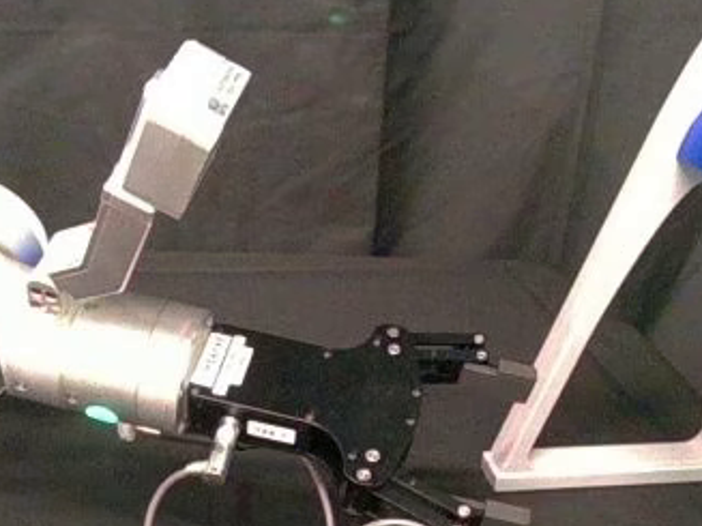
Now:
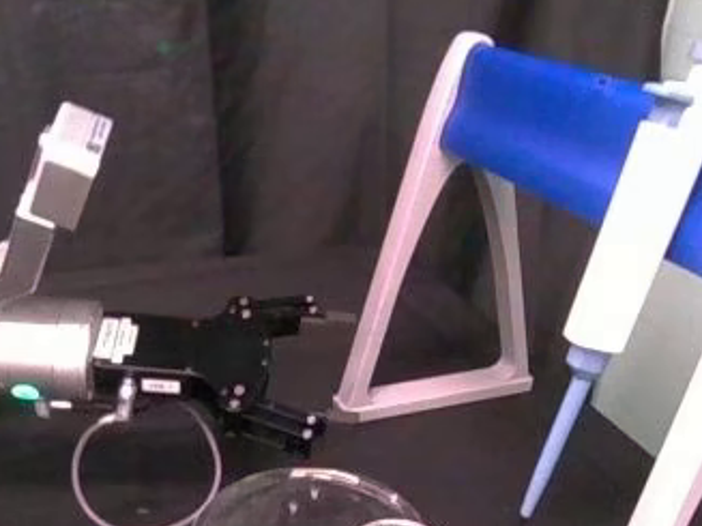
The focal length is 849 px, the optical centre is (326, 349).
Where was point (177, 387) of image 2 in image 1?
[291, 437]
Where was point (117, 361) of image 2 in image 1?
[219, 393]
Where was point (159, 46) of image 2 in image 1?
[331, 6]
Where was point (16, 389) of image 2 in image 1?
[90, 409]
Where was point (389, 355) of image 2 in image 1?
[562, 411]
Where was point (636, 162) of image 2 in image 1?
out of view
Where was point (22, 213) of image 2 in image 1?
[114, 189]
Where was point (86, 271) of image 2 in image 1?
[211, 254]
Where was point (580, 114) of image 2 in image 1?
out of view
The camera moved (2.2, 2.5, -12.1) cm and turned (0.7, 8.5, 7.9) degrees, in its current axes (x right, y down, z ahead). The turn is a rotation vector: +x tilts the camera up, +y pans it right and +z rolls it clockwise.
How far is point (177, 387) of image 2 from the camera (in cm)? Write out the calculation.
In image 1: (291, 437)
Lens distortion: small
Corrected for the turn = (291, 437) rotated by (-0.7, -8.5, -7.9) degrees = (177, 462)
Disparity in y = 462 − 387 = 75 px
Pixels from centre = 462 − 349 = 113 px
Depth = (focal length × move down − pixels from centre × move ahead) ÷ disparity = (849 × 2.5 − 113 × (-12.1)) ÷ 75 = (2122.5 − (-1367.3)) ÷ 75 = 3489.8 ÷ 75 = 46.5 cm
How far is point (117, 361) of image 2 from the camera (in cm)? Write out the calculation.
In image 1: (219, 393)
Lens distortion: small
Corrected for the turn = (219, 393) rotated by (-0.7, -8.5, -7.9) degrees = (96, 428)
Disparity in y = 428 − 361 = 67 px
Pixels from centre = 428 − 349 = 79 px
Depth = (focal length × move down − pixels from centre × move ahead) ÷ disparity = (849 × 2.5 − 79 × (-12.1)) ÷ 67 = (2122.5 − (-955.9)) ÷ 67 = 3078.4 ÷ 67 = 45.9 cm
